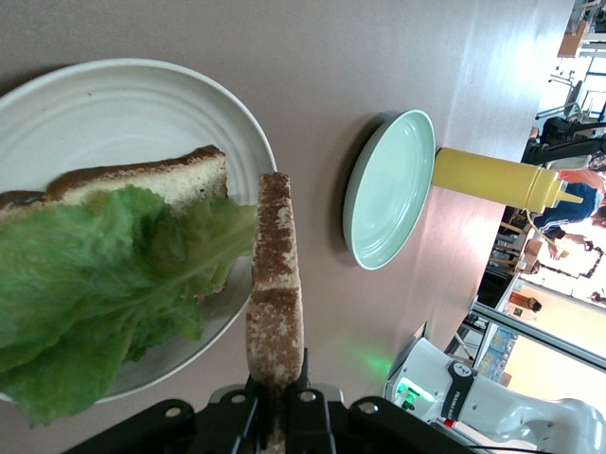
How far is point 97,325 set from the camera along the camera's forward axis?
0.199 meters

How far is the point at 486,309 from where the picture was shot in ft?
4.616

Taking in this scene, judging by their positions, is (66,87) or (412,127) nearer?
(66,87)

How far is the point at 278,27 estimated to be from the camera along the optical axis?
26.1 centimetres

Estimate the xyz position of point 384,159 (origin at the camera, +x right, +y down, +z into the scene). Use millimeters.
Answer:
(95, -86, 440)

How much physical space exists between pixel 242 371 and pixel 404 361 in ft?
1.818

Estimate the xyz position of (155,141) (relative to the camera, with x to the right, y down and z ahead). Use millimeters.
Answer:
(-87, -52, 212)

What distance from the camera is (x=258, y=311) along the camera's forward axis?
13.2 centimetres

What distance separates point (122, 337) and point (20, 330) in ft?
0.156

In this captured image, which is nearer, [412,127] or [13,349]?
[13,349]

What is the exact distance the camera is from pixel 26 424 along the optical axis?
0.699 ft

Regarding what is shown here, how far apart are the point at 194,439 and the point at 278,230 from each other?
3.67 inches

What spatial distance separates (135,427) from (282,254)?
0.079 metres

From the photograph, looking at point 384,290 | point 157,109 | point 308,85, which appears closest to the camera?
point 157,109

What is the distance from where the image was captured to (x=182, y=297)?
23.5 centimetres

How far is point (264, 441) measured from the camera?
12.6cm

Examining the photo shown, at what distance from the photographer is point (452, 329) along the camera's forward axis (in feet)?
4.032
